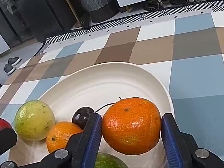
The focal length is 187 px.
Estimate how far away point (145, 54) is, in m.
0.271
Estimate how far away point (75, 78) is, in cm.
24.8
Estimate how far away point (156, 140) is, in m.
0.112
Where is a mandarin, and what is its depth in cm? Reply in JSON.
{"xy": [130, 125], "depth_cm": 10.7}
